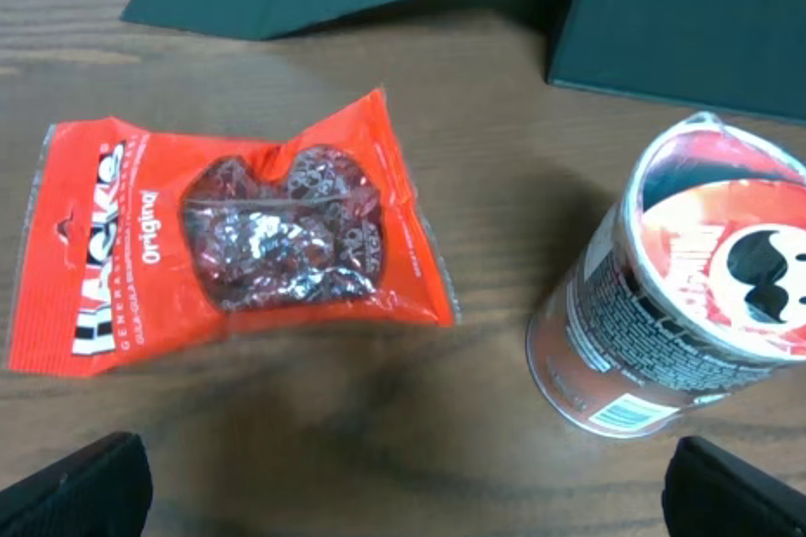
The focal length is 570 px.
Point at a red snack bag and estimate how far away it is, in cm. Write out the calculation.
Pixel: (208, 238)
Endpoints: (22, 256), (414, 202)
Apparent size = √((414 - 22)² + (256 - 202)²) = 396 px
Actual size ≈ 15.6 cm
Distance from the camera = focal length · actual size / apparent size = 570 · 15.6 / 396 = 22.5 cm
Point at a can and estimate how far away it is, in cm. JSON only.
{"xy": [720, 290], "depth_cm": 15.1}
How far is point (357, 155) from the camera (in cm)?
23.7
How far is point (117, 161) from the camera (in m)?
0.23
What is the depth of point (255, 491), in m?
0.20
